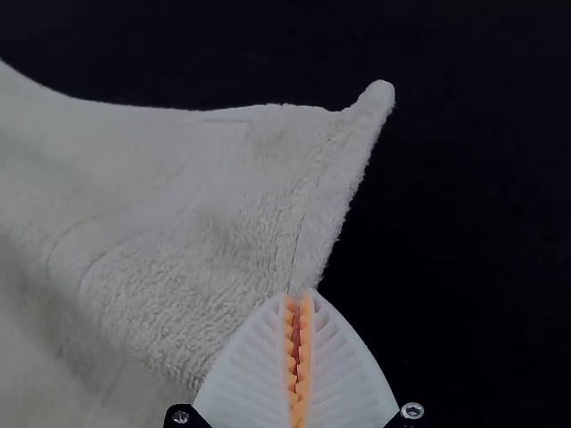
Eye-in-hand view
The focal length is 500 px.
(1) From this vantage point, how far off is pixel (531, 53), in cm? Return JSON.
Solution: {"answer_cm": 23}
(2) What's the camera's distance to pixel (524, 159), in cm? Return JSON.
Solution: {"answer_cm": 20}
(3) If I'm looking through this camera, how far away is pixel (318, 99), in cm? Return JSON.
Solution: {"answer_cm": 25}
